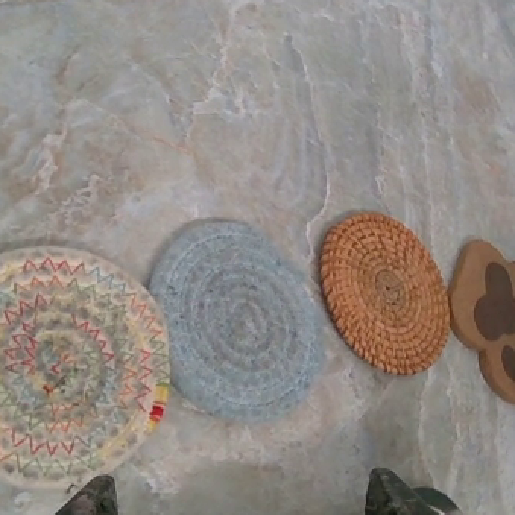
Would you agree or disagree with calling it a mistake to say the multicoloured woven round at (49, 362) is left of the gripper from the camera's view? disagree
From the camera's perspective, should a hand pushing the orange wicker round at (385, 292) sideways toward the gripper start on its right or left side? right
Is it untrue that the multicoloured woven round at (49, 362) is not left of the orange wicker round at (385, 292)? yes
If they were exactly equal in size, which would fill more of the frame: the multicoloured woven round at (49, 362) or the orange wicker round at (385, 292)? the multicoloured woven round
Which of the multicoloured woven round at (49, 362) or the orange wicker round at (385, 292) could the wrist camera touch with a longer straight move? the orange wicker round
